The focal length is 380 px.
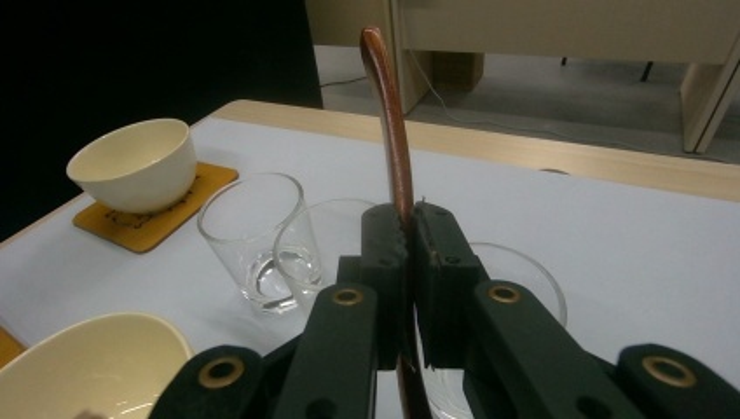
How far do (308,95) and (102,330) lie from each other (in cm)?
151.6

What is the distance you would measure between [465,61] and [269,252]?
1978 millimetres

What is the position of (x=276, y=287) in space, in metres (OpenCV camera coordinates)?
(-0.067, 0.055, 0.270)

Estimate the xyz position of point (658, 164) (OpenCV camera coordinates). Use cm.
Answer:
(29.9, -4.7, 39.0)

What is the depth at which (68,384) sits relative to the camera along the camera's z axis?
19.0 cm

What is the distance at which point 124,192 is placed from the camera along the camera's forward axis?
0.360 meters

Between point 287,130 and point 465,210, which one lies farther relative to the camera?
point 287,130

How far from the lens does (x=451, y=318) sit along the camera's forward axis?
0.077 meters

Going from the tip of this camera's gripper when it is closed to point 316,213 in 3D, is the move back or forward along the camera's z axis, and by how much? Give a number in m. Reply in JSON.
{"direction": "forward", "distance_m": 0.136}

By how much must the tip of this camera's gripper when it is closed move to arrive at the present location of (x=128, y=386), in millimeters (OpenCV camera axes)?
(-138, 88, 89)

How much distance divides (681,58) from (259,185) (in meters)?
1.562

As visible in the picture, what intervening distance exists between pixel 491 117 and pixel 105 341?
182.3 centimetres

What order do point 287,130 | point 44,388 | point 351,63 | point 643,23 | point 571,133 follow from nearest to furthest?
point 44,388 → point 287,130 → point 643,23 → point 571,133 → point 351,63

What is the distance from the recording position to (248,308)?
0.299m

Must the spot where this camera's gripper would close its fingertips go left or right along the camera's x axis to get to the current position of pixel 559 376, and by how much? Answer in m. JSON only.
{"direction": "right", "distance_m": 0.016}

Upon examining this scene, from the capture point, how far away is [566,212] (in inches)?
12.95

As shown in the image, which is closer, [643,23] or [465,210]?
[465,210]

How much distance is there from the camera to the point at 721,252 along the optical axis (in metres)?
0.277

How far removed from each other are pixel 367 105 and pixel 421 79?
317mm

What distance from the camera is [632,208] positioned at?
0.321 m

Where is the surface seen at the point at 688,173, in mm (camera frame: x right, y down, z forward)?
(315, -36, 373)

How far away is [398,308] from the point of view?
0.077m

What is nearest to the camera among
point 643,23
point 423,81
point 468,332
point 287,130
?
point 468,332

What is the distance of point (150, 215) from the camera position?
1.328ft

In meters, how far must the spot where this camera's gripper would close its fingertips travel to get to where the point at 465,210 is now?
0.248

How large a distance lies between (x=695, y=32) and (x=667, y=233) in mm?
1337

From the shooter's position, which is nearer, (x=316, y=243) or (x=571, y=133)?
(x=316, y=243)
